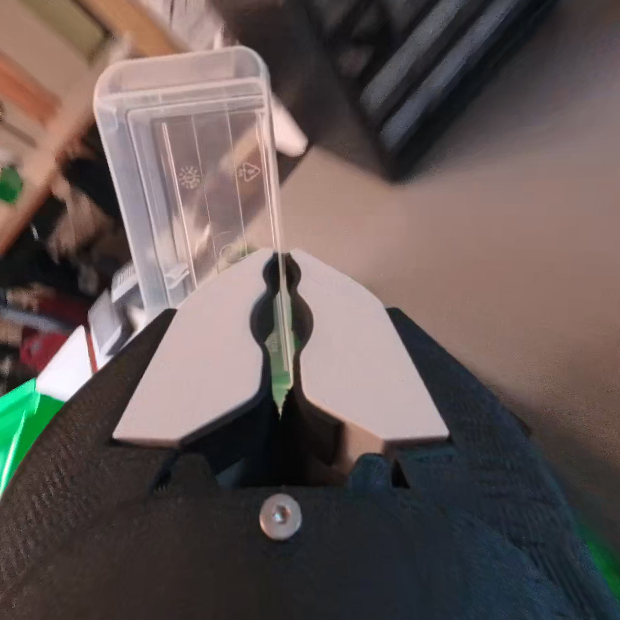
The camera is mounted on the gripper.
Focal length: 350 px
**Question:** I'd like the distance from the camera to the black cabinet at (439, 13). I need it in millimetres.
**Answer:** 286 mm.

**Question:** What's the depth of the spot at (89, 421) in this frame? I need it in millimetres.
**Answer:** 66 mm.

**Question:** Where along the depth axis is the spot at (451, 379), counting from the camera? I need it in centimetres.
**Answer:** 7.9 cm.

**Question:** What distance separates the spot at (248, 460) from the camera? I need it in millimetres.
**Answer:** 250 mm.

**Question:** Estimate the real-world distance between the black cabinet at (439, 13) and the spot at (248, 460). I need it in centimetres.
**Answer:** 39.5 cm.

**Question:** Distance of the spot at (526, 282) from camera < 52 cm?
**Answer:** Yes.

